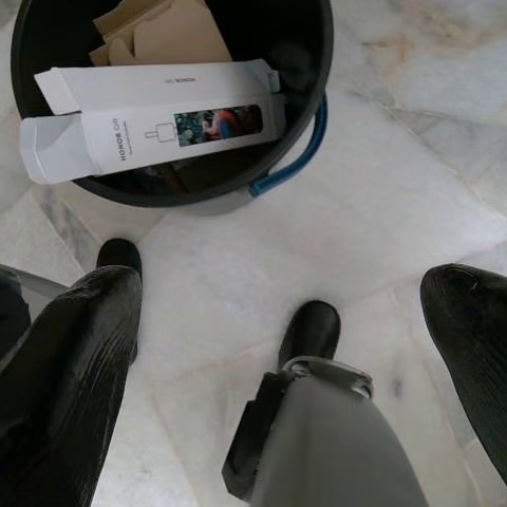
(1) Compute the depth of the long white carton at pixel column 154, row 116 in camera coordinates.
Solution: 0.424 metres
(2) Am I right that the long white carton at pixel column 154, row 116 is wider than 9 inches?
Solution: no
